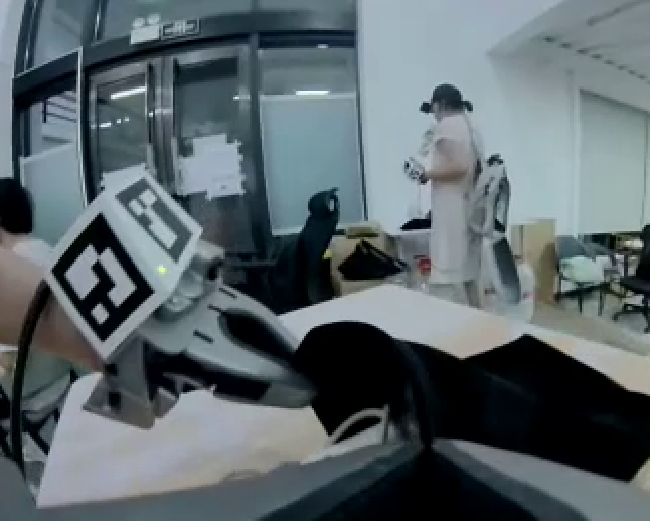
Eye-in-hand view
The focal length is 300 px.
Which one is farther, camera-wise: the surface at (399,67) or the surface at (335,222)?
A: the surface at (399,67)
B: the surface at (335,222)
A
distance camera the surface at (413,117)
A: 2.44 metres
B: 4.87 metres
A
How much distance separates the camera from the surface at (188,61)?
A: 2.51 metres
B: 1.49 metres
A
